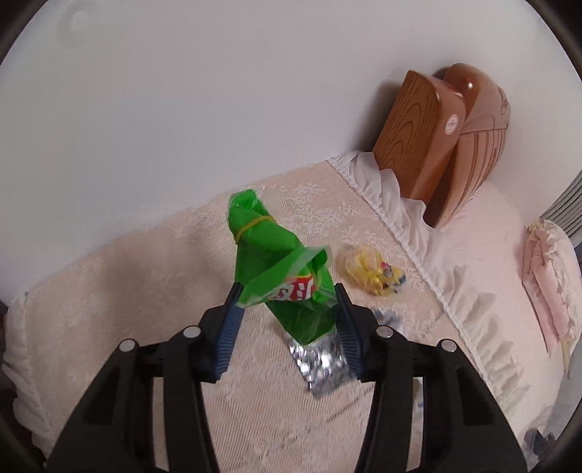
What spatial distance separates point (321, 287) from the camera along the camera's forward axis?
105 millimetres

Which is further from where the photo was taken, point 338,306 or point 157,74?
point 157,74

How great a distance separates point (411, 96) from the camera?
225 millimetres

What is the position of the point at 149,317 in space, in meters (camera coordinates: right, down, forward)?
(-0.143, 0.083, 0.190)

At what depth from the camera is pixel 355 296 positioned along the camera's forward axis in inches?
9.25

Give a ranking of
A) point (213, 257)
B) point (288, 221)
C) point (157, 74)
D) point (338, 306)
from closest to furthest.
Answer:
point (338, 306), point (157, 74), point (213, 257), point (288, 221)

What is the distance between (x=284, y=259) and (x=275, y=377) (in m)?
0.15

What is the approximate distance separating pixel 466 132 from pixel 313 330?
0.46 m

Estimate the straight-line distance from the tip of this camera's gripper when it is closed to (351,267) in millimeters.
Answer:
122

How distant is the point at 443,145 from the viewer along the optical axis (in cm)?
26.5

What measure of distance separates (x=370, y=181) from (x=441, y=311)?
21.7cm

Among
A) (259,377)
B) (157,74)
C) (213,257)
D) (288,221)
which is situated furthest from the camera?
(288,221)

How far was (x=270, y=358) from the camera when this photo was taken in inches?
7.53

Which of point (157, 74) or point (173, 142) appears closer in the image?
point (157, 74)

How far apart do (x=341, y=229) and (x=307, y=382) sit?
0.18 meters

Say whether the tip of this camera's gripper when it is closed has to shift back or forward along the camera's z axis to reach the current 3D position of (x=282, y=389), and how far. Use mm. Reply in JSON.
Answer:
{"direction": "forward", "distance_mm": 46}

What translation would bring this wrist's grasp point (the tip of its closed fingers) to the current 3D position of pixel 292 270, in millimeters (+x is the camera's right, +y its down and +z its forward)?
(3, -21, -37)

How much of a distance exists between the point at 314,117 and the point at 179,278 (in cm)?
25.4

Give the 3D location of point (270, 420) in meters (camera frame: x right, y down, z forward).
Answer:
(-0.015, 0.171, 0.157)

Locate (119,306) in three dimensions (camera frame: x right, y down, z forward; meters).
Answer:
(-0.185, 0.076, 0.188)

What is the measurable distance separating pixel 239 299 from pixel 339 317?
0.05m

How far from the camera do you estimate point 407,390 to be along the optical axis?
0.147 feet

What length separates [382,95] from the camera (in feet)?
0.90

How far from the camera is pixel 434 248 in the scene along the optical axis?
0.898ft

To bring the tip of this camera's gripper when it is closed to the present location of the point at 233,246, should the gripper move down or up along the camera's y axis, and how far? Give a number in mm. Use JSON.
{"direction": "up", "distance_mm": 24}

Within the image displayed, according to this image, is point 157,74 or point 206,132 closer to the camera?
point 157,74

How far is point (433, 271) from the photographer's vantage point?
0.26 metres
